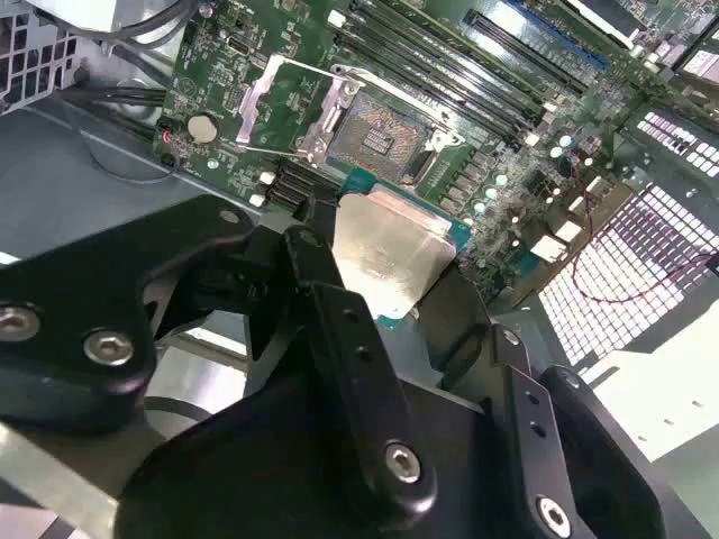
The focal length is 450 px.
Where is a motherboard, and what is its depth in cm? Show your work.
Pixel: (485, 107)
Opposite edges: (156, 151), (613, 151)
Size in the image = 613 - 156 = 457 px
Physical size ≈ 33.2 cm
Distance from the camera = focal length · physical size / size in the image = 450 · 33.2 / 457 = 32.7 cm
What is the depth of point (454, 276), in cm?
14.4
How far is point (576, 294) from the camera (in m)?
0.310
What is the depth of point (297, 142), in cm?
32.0
